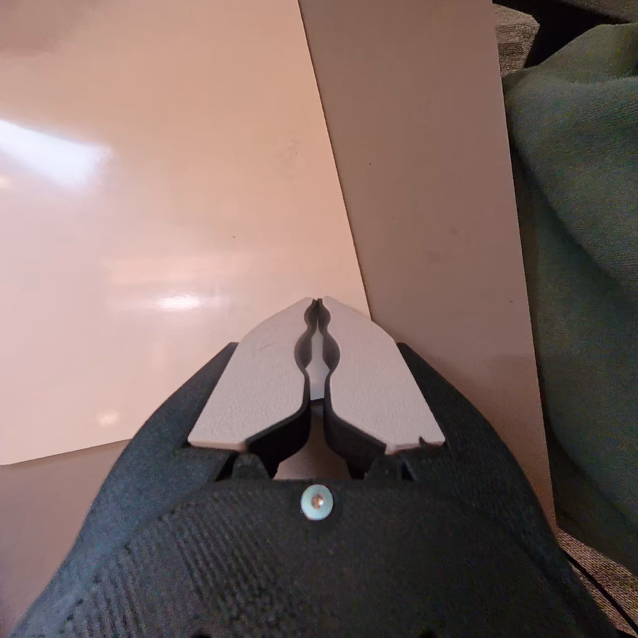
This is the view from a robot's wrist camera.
Q: please estimate depth for the surface at (181, 98)
A: The distance between the lens and the surface at (181, 98) is 161 millimetres.
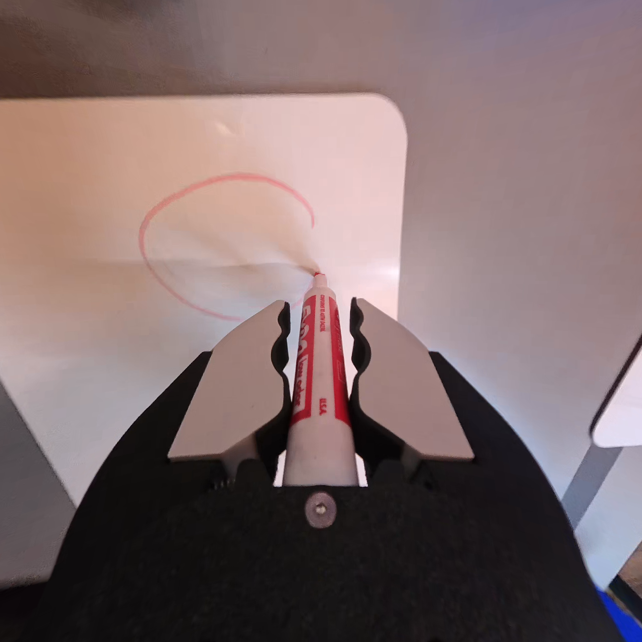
Q: please estimate depth for the surface at (162, 638)
A: The distance between the lens and the surface at (162, 638) is 37 millimetres.
